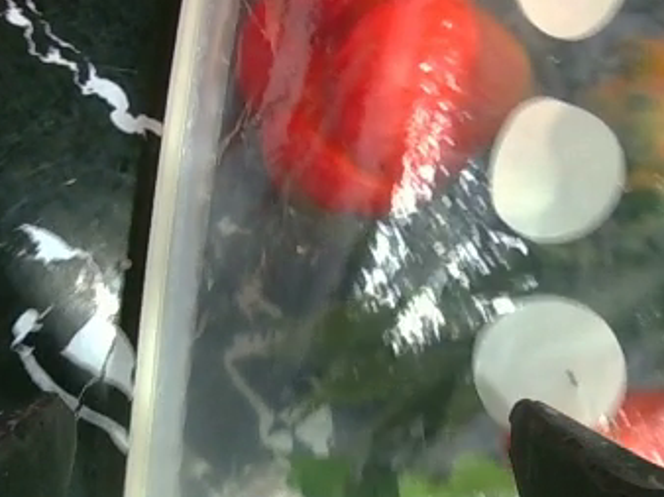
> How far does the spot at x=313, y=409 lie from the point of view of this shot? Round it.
17 cm
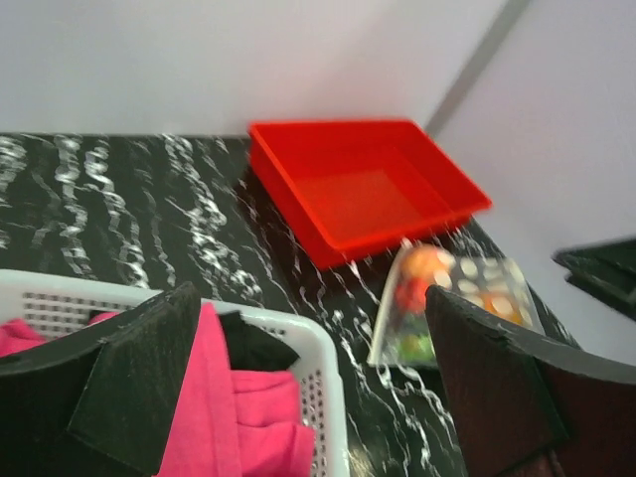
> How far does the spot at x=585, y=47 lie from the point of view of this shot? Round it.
70 cm
